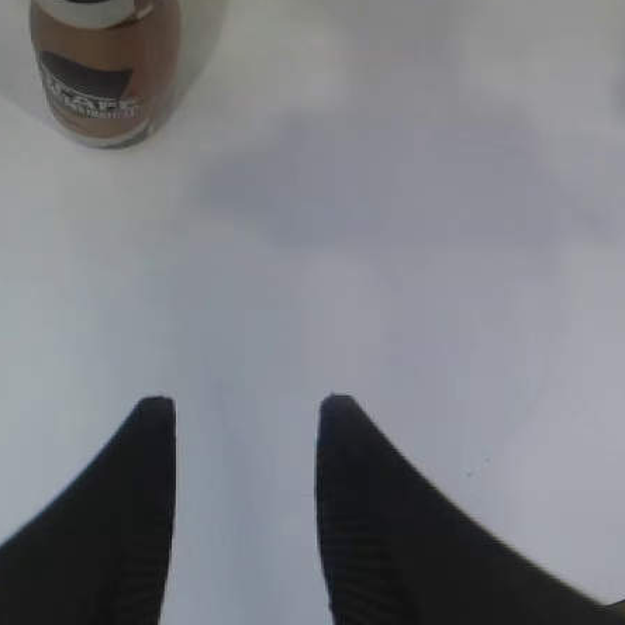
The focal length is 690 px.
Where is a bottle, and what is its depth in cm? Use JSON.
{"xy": [103, 4], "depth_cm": 22.3}
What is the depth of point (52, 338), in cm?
31.8
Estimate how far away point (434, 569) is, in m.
0.070
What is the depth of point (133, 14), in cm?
23.1
